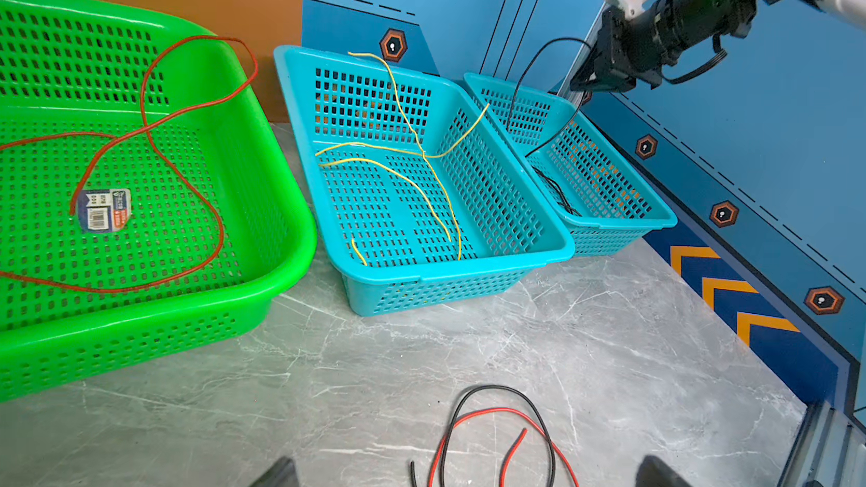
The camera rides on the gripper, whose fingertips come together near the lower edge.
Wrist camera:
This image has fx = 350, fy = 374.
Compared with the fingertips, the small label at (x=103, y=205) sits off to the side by 335 mm to the left.
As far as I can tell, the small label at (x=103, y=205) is 317 mm from the camera.
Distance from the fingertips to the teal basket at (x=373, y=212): 396 mm.
